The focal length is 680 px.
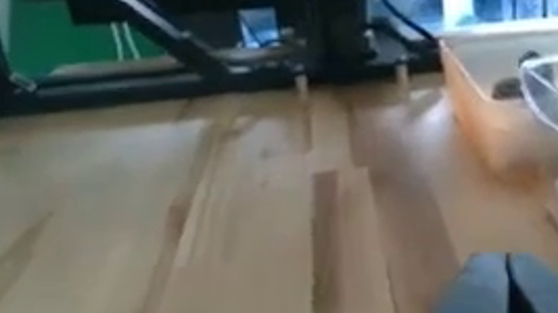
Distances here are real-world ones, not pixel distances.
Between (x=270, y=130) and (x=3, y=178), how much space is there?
0.22 m

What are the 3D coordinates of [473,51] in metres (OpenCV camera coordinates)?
(0.181, -0.100, 0.618)

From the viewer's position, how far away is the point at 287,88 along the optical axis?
2.451 feet

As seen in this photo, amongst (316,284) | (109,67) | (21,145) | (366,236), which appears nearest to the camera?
(316,284)

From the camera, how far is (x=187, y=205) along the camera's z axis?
532mm

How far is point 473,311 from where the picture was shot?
7.8 cm

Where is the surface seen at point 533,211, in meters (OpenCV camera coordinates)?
(0.173, 0.038, 0.441)

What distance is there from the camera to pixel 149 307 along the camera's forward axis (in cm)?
41.8

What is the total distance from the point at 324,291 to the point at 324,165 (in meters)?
0.17

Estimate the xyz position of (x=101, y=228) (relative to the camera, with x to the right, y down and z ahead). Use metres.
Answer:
(-0.119, 0.051, 0.518)

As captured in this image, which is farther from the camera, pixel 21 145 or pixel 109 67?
pixel 109 67

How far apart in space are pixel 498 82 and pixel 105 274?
37.3 centimetres

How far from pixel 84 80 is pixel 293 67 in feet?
0.76

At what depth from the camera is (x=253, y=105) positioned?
712 millimetres

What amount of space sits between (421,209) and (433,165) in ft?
0.23

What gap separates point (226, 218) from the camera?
0.51 meters

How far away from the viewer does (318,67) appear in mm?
743

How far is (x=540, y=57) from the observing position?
24.24 inches

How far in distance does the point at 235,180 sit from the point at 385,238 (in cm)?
15.7

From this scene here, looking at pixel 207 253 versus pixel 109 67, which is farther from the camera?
pixel 109 67

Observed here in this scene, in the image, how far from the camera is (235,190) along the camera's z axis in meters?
0.54

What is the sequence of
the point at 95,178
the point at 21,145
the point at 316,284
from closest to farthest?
the point at 316,284 → the point at 95,178 → the point at 21,145
